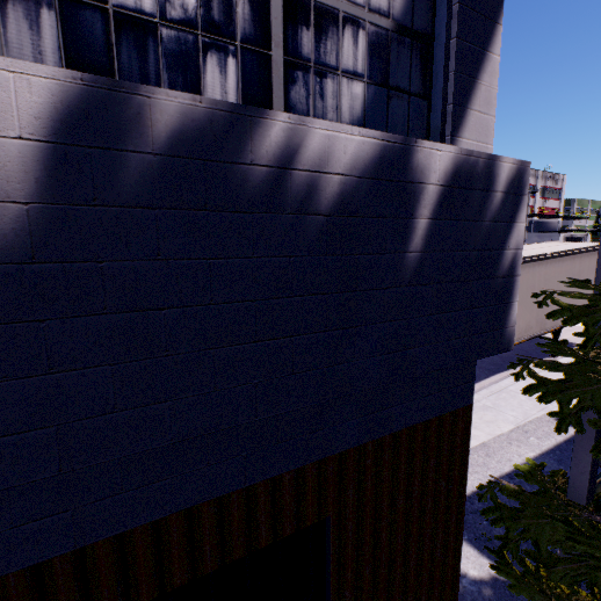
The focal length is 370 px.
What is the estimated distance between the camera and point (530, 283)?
11689 millimetres

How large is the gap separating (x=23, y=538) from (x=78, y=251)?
1.29m

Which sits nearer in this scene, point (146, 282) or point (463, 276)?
point (146, 282)

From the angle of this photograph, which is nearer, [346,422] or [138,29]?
[138,29]

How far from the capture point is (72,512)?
1.74 meters

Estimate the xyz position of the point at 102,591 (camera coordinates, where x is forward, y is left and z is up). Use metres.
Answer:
(1.85, 0.96, -1.42)

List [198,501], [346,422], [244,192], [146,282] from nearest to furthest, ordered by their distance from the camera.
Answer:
[146,282]
[244,192]
[198,501]
[346,422]

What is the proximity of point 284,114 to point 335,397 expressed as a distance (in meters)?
1.52

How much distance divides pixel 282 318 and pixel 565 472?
13.9 feet

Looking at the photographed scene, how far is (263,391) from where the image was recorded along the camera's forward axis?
191 cm

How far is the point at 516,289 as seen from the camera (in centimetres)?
291

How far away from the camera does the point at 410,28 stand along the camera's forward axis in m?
2.45

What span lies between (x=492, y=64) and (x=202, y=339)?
112 inches

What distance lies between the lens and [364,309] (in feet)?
7.09

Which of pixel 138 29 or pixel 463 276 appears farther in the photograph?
pixel 463 276

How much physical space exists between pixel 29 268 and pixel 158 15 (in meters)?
1.29

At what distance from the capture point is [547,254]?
39.3 feet

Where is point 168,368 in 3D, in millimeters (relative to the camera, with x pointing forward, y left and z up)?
(1662, 573, -299)

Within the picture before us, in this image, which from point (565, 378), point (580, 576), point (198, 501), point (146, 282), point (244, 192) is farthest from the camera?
point (580, 576)

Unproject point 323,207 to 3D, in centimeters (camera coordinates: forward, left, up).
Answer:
(193, -12, 48)

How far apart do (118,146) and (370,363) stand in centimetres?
168

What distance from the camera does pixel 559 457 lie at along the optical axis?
715 centimetres

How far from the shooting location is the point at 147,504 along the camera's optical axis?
1.90 meters
